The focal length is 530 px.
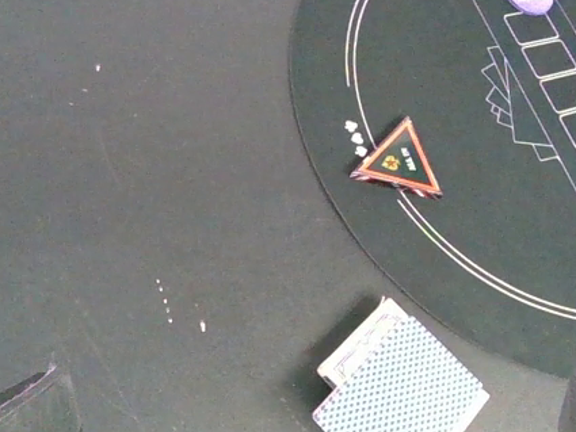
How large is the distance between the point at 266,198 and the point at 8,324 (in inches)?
7.00

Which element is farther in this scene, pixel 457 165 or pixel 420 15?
pixel 420 15

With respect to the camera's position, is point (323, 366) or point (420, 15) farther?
point (420, 15)

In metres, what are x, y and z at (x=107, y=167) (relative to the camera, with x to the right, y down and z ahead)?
(-0.122, -0.033, 0.368)

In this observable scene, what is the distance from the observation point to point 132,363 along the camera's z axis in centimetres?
32.6

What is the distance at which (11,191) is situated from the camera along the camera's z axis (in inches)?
13.91

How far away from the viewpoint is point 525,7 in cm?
47.4

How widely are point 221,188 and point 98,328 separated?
0.120m

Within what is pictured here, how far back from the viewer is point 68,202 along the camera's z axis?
35.6 centimetres

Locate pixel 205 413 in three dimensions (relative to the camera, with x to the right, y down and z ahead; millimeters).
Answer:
(-49, 119, 321)

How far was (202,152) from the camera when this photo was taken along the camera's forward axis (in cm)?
38.1

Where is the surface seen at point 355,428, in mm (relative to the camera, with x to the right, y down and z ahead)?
(38, 119, 296)

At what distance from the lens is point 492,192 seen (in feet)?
1.315

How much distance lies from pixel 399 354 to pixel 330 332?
0.171ft

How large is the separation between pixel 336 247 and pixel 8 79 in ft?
0.846

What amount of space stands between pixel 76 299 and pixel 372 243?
0.196 metres

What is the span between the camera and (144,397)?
32.0 centimetres

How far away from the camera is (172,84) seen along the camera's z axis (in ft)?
1.303

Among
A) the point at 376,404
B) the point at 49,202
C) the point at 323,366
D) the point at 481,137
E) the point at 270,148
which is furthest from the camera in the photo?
the point at 481,137

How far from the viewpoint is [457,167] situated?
0.404 metres

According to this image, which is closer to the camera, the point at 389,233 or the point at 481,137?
the point at 389,233

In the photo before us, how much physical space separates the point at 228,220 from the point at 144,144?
0.081 metres

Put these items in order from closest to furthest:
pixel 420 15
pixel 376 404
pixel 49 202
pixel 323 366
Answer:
pixel 376 404, pixel 323 366, pixel 49 202, pixel 420 15
